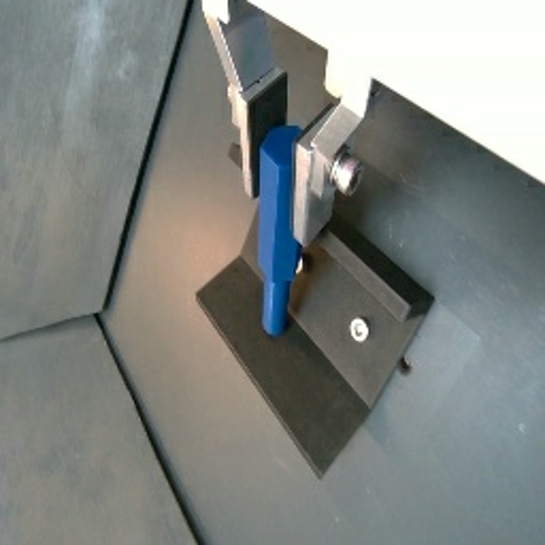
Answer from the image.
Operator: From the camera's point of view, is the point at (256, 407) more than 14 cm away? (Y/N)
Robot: Y
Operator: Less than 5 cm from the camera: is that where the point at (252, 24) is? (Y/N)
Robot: N
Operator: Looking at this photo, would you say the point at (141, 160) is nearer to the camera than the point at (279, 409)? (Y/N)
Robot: N
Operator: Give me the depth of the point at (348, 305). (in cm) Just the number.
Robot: 19.4
